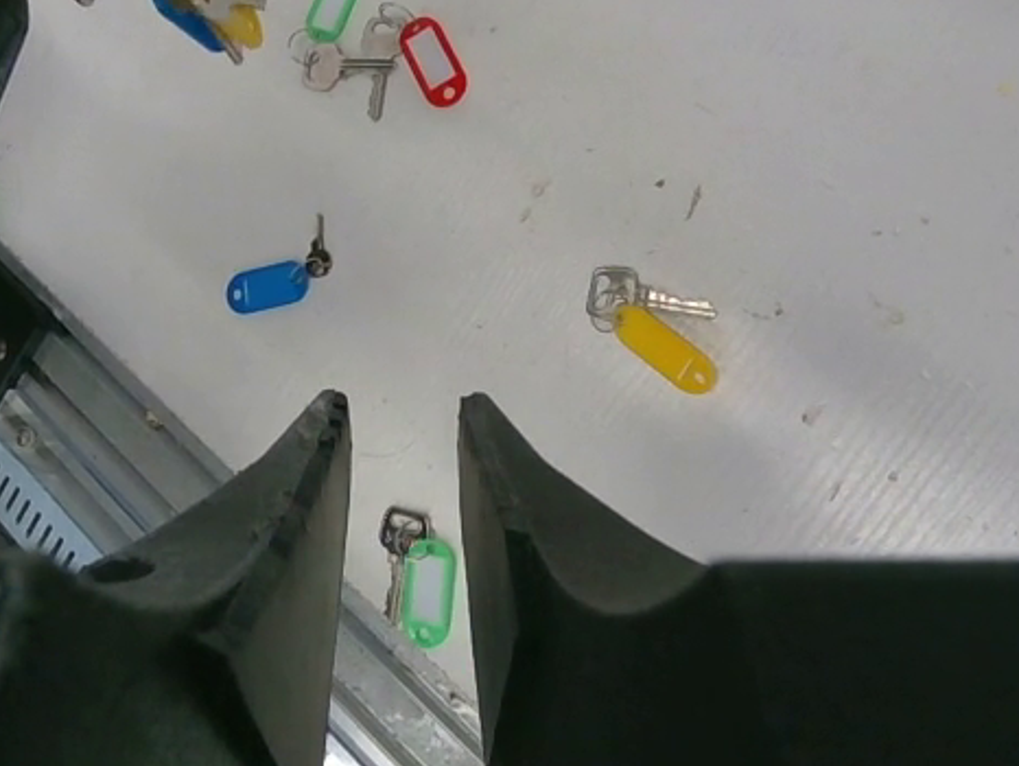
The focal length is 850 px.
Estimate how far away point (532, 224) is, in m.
0.386
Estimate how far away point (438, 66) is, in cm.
41.1
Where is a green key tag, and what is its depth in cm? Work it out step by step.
Position in the image: (431, 563)
Endpoints: (424, 647), (432, 540)
Apparent size = sqrt((432 - 424)**2 + (647 - 540)**2) = 107 px
Actual size ~ 4.9 cm
Distance = focal length * actual size / apparent size = 850 * 4.9 / 107 = 38.9 cm
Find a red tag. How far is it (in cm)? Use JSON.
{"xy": [431, 55], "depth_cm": 41.3}
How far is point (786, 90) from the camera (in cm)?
34.9
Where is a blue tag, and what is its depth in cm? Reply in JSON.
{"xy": [274, 285], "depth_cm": 43.2}
